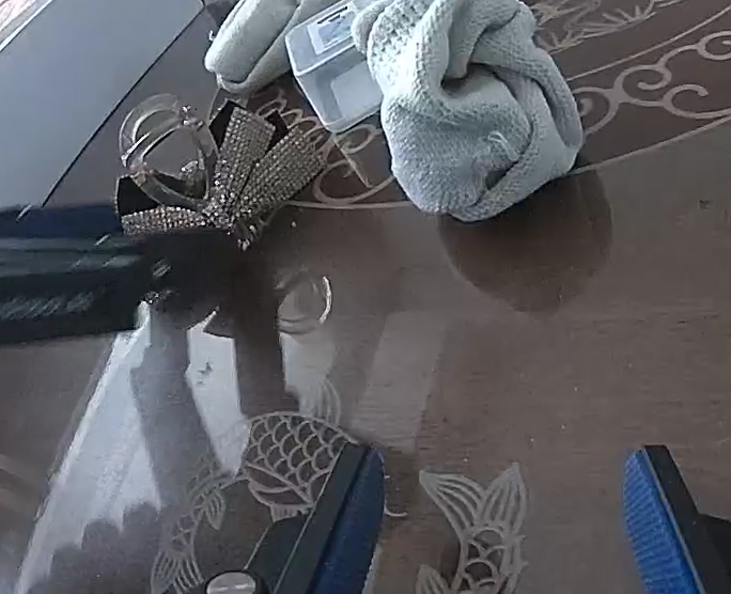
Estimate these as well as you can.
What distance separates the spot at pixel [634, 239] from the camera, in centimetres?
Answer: 15.9
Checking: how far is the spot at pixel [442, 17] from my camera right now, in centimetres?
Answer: 15.5
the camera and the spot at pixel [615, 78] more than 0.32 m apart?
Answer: No.
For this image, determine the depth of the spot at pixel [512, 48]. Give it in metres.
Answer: 0.161
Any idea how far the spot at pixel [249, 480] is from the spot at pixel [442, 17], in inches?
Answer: 5.2
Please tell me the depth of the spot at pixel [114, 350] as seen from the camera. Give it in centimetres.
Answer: 25.2
